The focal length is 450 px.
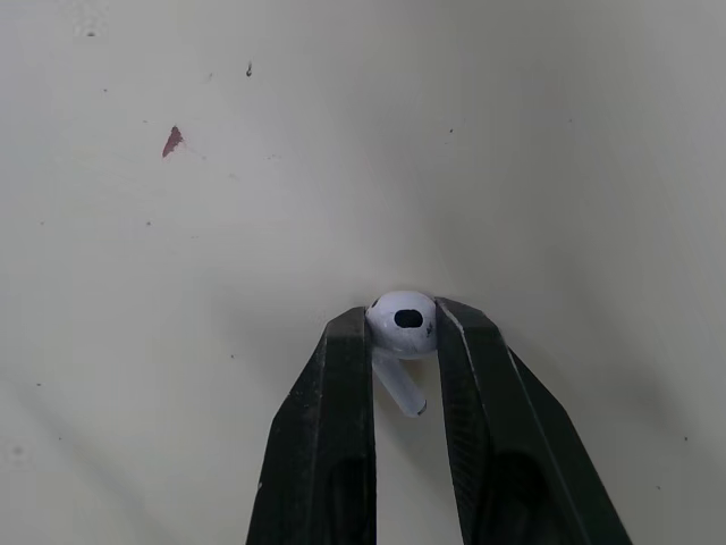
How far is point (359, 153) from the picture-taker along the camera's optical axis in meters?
0.10

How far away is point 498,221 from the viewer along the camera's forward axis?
0.10 metres

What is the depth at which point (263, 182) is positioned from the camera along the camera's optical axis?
0.10 meters

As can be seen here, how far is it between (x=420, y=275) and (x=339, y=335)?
0.104 feet

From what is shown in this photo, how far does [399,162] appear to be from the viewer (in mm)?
97

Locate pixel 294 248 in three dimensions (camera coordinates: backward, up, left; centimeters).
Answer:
(-10.4, 0.6, 1.7)

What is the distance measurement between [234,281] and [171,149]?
1.33 inches

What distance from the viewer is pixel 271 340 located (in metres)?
0.11

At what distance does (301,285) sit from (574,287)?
0.207 feet

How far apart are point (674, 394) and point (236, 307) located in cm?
10.5

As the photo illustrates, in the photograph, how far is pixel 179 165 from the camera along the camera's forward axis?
0.339 ft

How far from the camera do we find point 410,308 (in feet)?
0.32

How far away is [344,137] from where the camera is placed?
0.10 metres

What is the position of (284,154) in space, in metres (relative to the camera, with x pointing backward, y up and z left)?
(-0.099, 0.026, 0.018)
